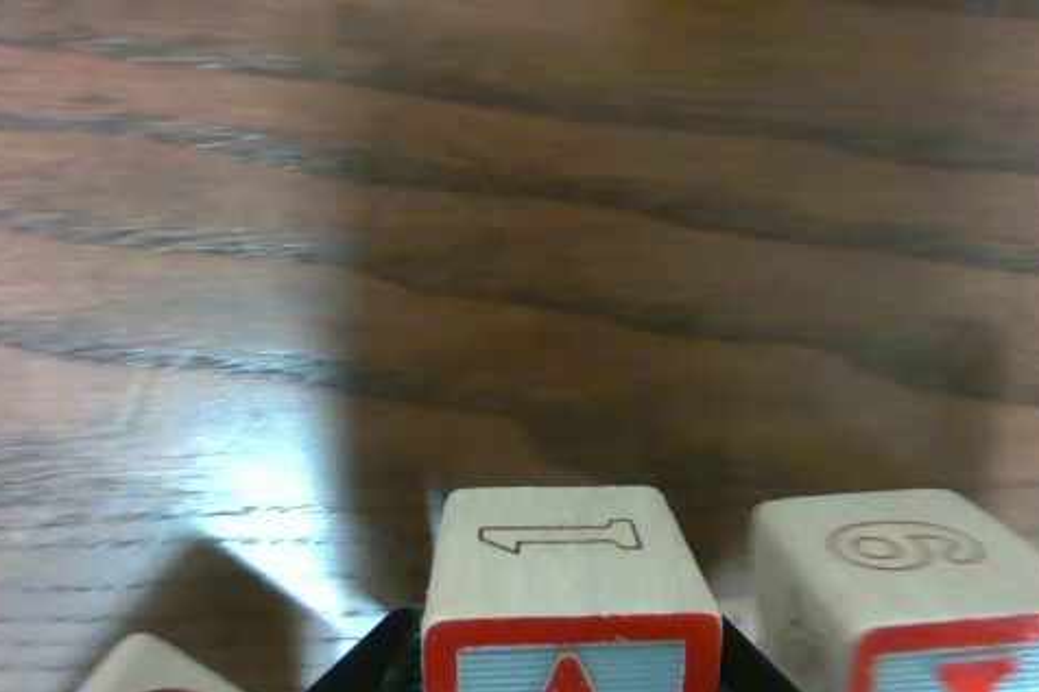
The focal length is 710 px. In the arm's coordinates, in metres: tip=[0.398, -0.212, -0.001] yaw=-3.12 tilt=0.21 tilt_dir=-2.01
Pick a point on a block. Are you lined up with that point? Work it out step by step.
Block: at (572, 618)
Spot straight below the gripper: (543, 644)
Gap right in the image: about 0.001 m
Gap up in the image: about 0.018 m
Image right, in the arm's axes = (cos(yaw), sin(yaw)) = (cos(-3.12), sin(-3.12)) = (-1.000, -0.022)
Image up, in the arm's axes = (-sin(yaw), cos(yaw)) = (0.022, -1.000)
Move = gap right * image right + gap up * image up = 0.001 * (-1.000, -0.022) + 0.018 * (0.022, -1.000) = (-0.001, -0.018) m
Target = tip + move = (0.398, -0.212) + (-0.001, -0.018) = (0.397, -0.230) m
Distance to move = sqrt((-0.001)^2 + (-0.018)^2) = 0.018 m
Lined up (within 0.02 m)? 0.018 < 0.02, so yes
